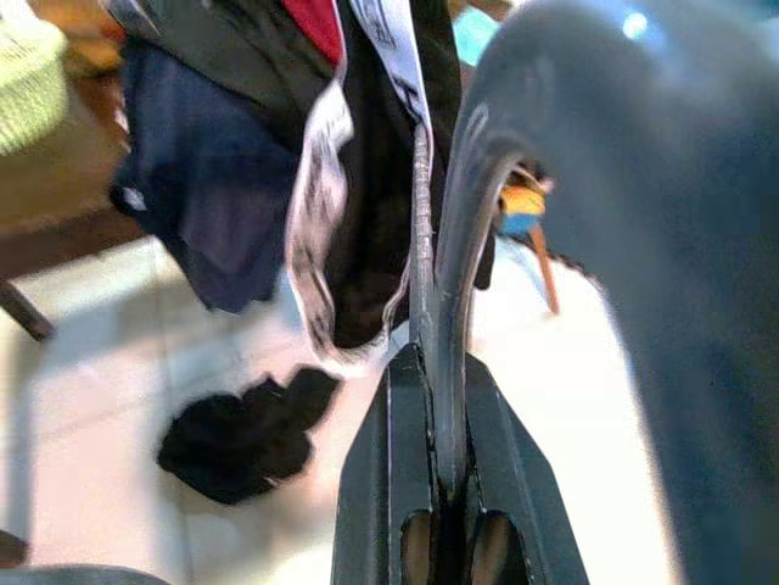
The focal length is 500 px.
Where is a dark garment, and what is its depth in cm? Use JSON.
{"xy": [203, 179], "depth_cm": 52.8}
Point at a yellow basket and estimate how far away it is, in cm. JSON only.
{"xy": [33, 94], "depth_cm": 64.7}
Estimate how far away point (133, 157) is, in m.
0.54
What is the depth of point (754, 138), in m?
0.03
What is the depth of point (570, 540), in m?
0.06
